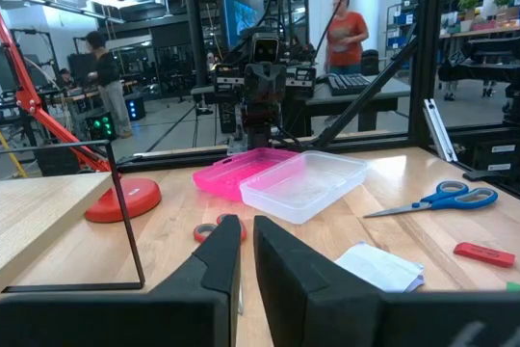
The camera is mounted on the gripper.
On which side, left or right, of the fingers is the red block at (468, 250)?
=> Right
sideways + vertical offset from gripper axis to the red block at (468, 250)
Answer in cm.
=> Right 26.8 cm, then down 14.0 cm
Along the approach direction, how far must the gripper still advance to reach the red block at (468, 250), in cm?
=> 20.1 cm
